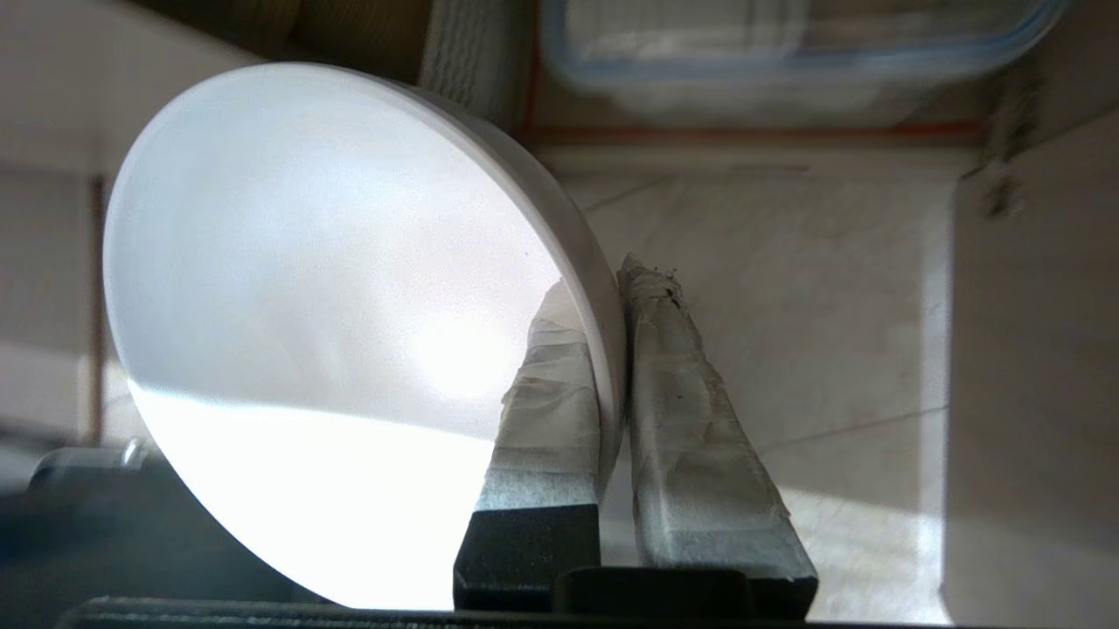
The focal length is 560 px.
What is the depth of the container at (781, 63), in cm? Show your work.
Physical span ≈ 27.1 cm
Opposite edges: (546, 63), (1006, 63)
Span in pixels = 1006 - 546 = 460 px
Depth = focal length * physical span / span in pixels = 560 * 27.1 / 460 = 33.0 cm
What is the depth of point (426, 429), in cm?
14.8
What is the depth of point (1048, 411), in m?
0.353
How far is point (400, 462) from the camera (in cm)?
14.6
